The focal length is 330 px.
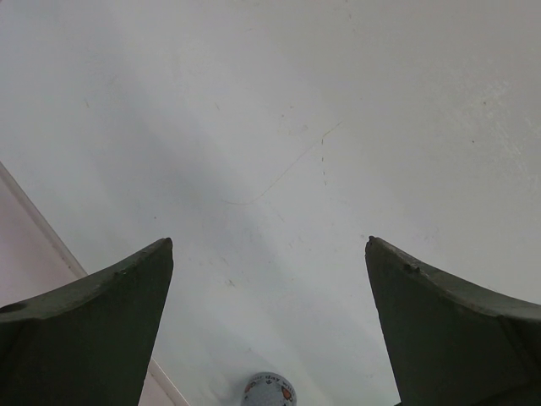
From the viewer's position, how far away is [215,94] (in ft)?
1.24

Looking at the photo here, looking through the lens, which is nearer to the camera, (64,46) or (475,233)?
(475,233)

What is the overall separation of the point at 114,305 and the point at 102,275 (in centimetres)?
1.1

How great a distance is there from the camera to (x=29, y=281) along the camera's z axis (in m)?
0.45

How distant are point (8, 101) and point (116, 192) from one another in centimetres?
19.5

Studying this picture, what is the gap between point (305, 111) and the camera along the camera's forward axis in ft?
1.18

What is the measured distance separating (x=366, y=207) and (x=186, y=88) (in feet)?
0.81

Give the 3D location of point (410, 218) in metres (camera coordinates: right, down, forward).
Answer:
(0.148, 0.014, 0.356)

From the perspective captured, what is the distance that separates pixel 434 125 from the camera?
0.34m

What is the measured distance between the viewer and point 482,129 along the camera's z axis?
0.33 meters

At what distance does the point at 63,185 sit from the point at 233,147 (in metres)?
0.25

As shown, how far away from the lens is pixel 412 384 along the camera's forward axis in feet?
0.33

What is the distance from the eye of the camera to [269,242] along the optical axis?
395 mm

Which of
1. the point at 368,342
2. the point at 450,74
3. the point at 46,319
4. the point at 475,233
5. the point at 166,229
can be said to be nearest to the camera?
the point at 46,319

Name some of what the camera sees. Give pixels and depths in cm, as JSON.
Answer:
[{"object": "printed mug", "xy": [269, 391], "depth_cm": 39.6}]

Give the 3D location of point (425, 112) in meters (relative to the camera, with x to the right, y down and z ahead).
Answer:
(0.155, -0.095, 0.335)

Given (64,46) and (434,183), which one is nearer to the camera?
(434,183)

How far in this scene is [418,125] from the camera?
33.8 centimetres
